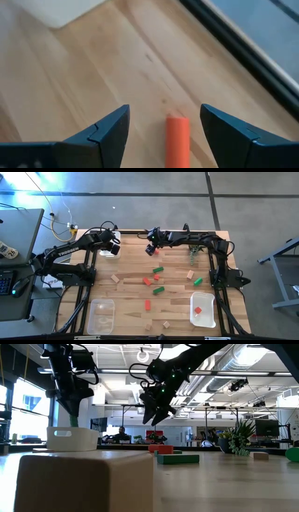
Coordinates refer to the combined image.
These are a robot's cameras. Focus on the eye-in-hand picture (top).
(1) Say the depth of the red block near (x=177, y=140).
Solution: 181 mm
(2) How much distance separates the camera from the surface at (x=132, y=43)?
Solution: 252 mm
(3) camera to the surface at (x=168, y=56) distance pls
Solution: 244 mm
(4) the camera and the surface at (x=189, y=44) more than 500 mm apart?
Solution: no
